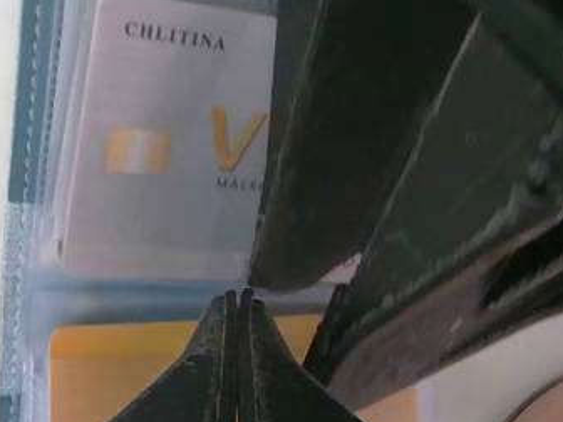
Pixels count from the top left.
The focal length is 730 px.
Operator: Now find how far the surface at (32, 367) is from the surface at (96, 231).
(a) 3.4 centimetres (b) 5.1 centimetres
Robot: (a) 3.4 centimetres
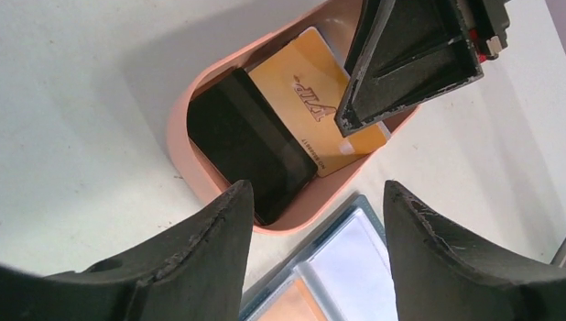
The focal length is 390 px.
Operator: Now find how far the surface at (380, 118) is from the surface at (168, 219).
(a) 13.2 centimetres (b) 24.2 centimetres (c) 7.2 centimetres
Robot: (a) 13.2 centimetres
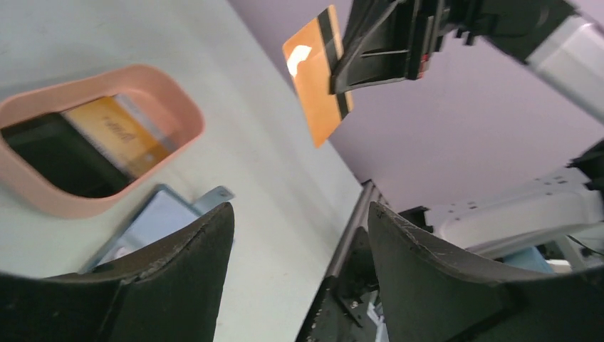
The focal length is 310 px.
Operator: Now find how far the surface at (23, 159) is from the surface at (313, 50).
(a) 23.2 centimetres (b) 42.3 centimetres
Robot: (a) 23.2 centimetres
